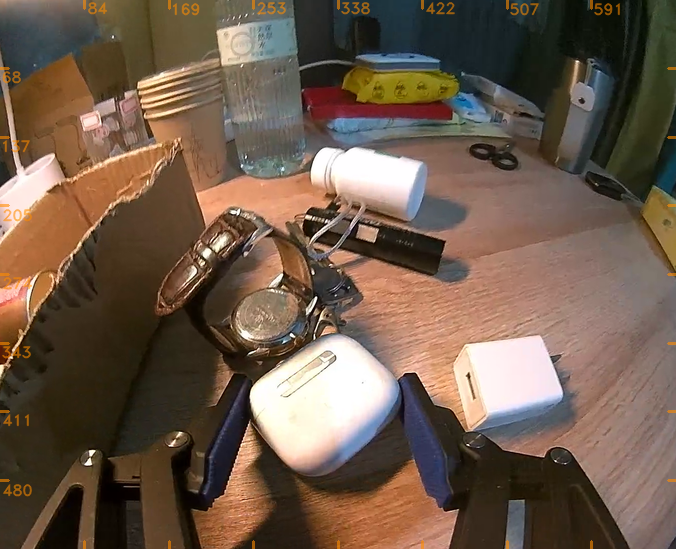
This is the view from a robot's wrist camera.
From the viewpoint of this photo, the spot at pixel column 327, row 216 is 7.4 inches away.
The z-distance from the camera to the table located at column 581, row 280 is 6.9 inches.
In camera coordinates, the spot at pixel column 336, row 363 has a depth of 4.3 inches.
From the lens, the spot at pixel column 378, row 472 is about 4.0 inches away.
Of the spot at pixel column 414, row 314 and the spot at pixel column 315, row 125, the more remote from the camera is the spot at pixel column 315, row 125.
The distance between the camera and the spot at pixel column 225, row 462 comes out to 2.9 inches.
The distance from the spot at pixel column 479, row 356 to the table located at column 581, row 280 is 5.3 inches.
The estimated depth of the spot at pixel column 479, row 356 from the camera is 4.6 inches.
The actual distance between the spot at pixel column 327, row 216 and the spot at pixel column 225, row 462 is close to 5.8 inches.
